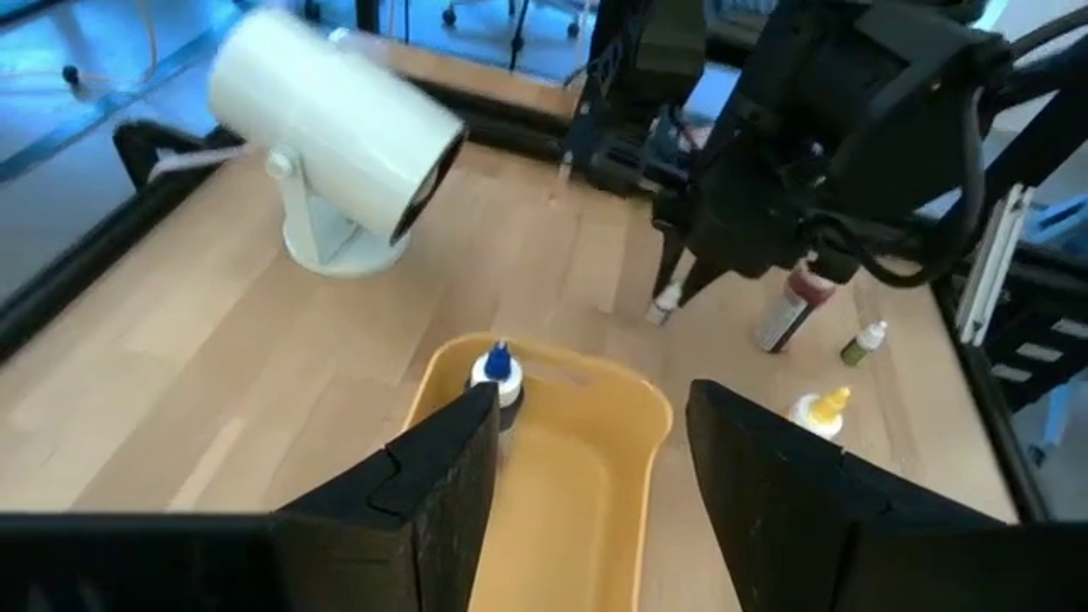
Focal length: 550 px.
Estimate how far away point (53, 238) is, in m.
1.455
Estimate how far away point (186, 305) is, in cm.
40.4
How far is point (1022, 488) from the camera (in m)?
0.424
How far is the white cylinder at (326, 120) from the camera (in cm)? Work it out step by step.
Actual size ≈ 8.2 cm
Edges: (301, 157), (369, 59)
Size in pixels = √((369 - 301)² + (157 - 59)²) = 119 px
Depth = focal length × actual size / size in pixels = 550 × 8.2 / 119 = 37.9 cm
